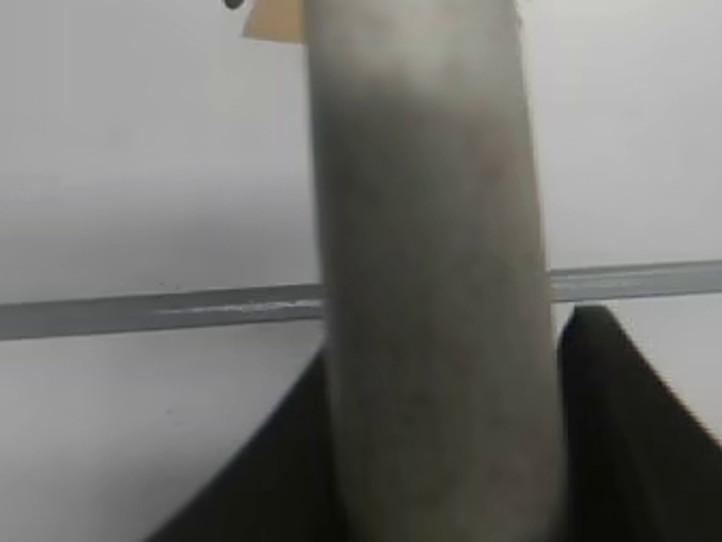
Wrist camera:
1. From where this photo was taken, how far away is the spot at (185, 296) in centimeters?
Depth: 24.7cm.
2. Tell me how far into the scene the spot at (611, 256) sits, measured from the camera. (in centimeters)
About 24.1cm from the camera.
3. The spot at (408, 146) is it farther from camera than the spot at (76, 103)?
nope
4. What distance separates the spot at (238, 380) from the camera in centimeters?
Roughly 25.8cm.
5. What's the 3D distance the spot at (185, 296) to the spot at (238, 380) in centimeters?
Around 2.5cm.
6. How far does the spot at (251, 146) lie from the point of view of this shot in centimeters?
23.8cm or so.
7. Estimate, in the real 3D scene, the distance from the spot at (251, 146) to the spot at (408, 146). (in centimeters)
15.7cm
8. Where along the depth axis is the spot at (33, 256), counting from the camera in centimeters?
24.6cm or so.
